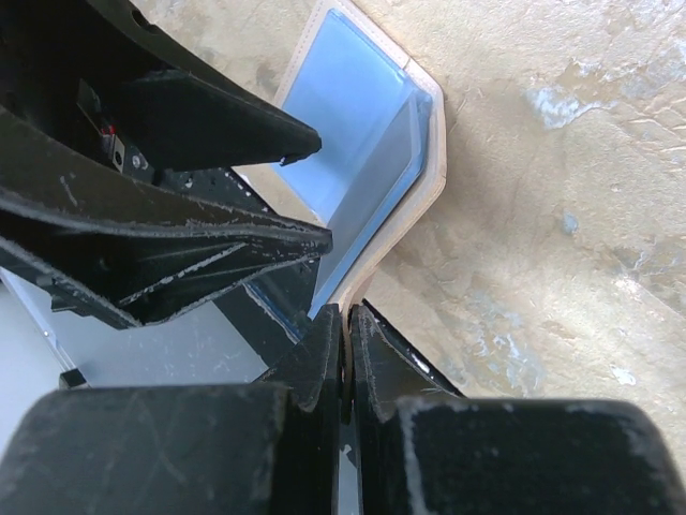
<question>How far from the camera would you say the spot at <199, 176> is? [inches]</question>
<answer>Roughly 12.3 in</answer>
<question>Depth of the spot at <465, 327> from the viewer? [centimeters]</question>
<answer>Roughly 21.9 cm</answer>
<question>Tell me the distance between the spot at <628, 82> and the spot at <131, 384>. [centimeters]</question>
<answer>Roughly 56.8 cm</answer>
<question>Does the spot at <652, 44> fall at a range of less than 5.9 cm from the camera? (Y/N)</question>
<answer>N</answer>
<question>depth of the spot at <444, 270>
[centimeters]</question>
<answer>Roughly 21.6 cm</answer>
